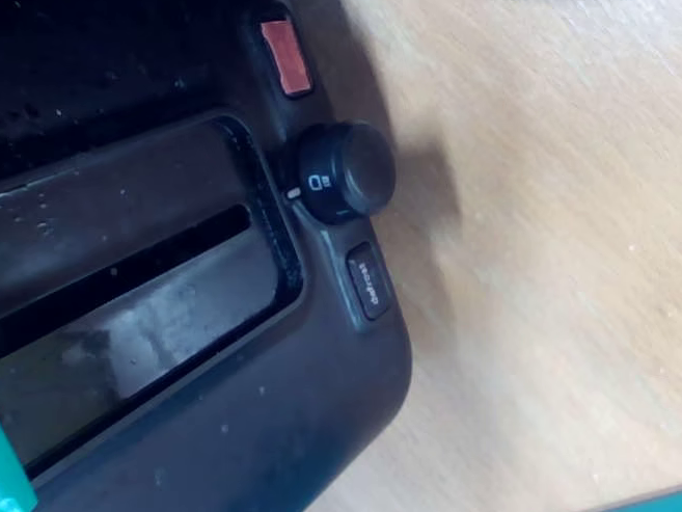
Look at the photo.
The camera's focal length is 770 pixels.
distance from camera to the surface at x=642, y=249: 0.276 metres
depth of the surface at x=567, y=413: 0.321 metres
the red button located at x=284, y=54 depth from viewpoint: 0.285 metres
